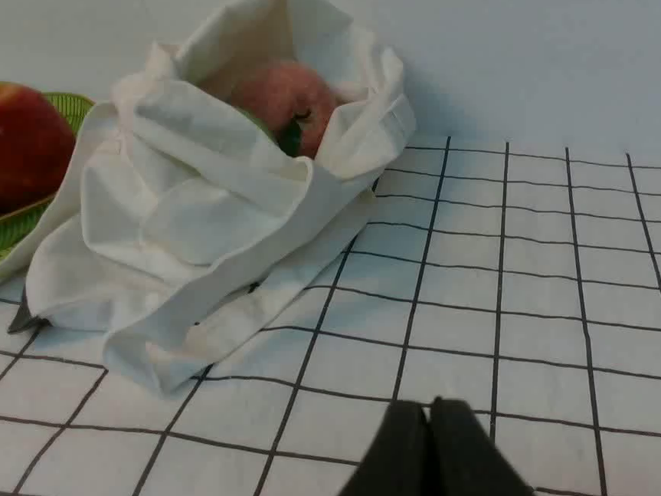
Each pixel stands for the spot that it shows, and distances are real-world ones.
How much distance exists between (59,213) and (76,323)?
83 mm

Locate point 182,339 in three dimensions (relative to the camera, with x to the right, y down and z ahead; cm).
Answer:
(-7.6, 4.8, 36.8)

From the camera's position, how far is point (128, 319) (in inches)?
15.35

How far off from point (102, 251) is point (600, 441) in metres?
0.289

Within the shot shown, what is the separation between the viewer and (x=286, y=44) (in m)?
0.543

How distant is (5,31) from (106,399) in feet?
1.448

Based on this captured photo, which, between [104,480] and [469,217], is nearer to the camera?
[104,480]

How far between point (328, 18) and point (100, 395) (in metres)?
0.332

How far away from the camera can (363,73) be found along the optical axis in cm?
53.5

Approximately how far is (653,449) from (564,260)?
0.505 feet

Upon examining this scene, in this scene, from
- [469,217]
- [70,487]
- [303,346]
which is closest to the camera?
[70,487]

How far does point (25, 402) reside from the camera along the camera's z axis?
355 mm

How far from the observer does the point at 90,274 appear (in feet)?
1.338

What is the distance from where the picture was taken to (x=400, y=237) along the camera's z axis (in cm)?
46.3

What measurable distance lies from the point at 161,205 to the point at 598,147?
0.365 metres

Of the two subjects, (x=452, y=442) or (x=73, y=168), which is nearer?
(x=452, y=442)

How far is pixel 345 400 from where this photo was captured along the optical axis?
345mm

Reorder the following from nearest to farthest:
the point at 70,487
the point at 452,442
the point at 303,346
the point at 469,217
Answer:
the point at 452,442, the point at 70,487, the point at 303,346, the point at 469,217

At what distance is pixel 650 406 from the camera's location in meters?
0.331

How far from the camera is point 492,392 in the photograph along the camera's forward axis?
345 millimetres

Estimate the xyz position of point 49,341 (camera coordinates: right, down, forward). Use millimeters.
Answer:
(-150, 51, 391)

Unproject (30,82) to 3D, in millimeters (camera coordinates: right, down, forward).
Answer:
(-275, -152, 685)

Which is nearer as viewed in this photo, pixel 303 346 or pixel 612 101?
pixel 303 346
